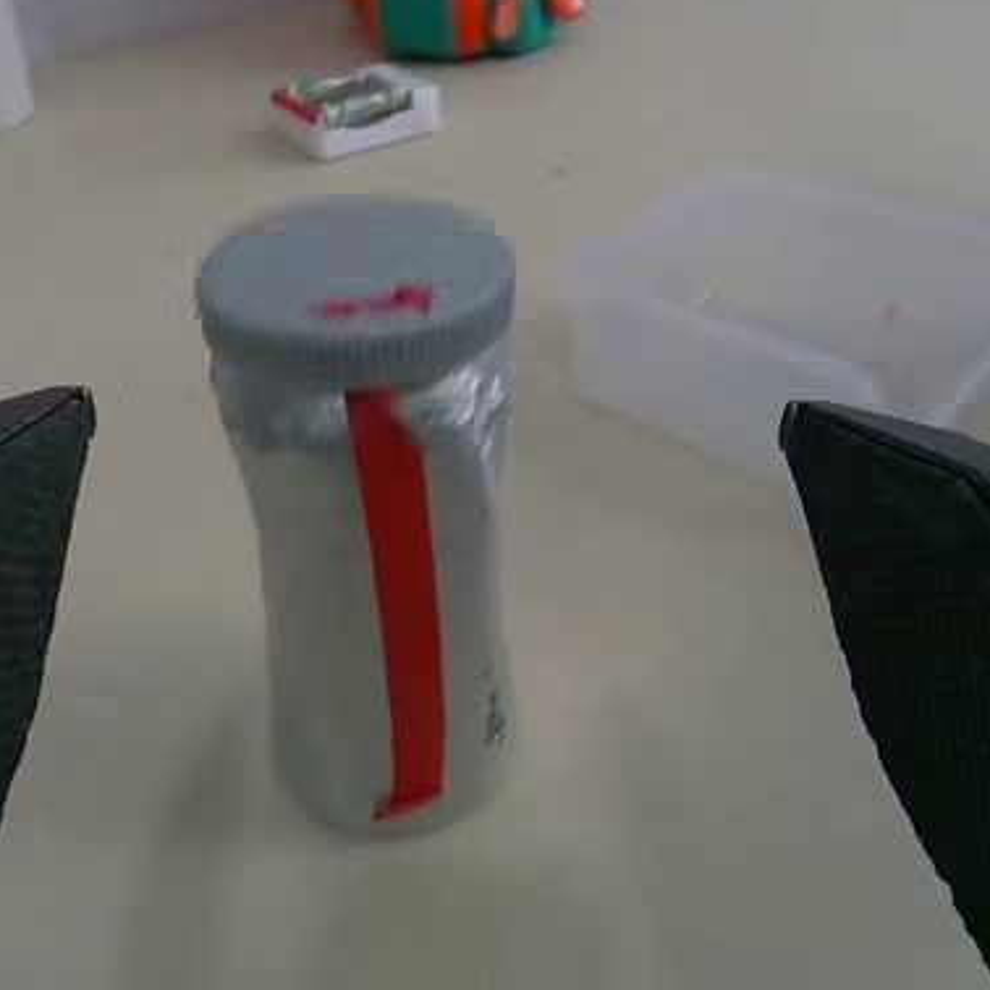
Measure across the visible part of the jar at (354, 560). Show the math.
True size ≈ 12.5 cm
Opposite edges: (354, 197), (354, 834)
Size in the image = 834 - 197 = 637 px
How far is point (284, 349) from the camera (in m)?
0.152
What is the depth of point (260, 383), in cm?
15.7
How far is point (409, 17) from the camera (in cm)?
64.0
